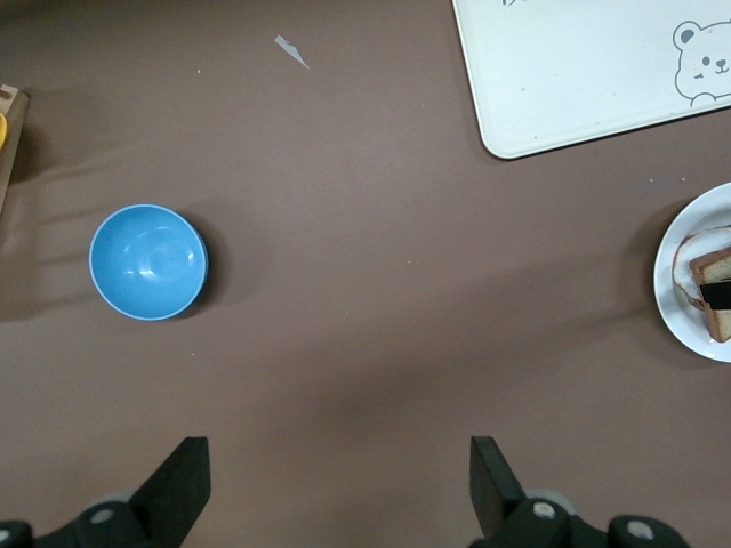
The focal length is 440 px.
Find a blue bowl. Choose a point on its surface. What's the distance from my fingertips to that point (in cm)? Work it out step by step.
Where the fingertips would meet: pixel (341, 446), depth ≈ 16.4 cm
Blue bowl: pixel (149, 257), depth ≈ 54.6 cm
Ahead = object depth − fingertip depth = 54.6 − 16.4 = 38.2 cm
Right of the fingertips ≈ -26.3 cm
Down from the fingertips ≈ -8.9 cm
Straight-line distance = √(ahead² + right² + down²) = √(38.2² + (-26.3)² + (-8.9)²) = 47.2 cm
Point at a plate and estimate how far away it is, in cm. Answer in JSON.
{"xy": [709, 211], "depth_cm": 52.7}
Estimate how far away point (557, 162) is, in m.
0.55
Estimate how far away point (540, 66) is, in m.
0.53
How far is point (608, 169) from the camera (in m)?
0.55
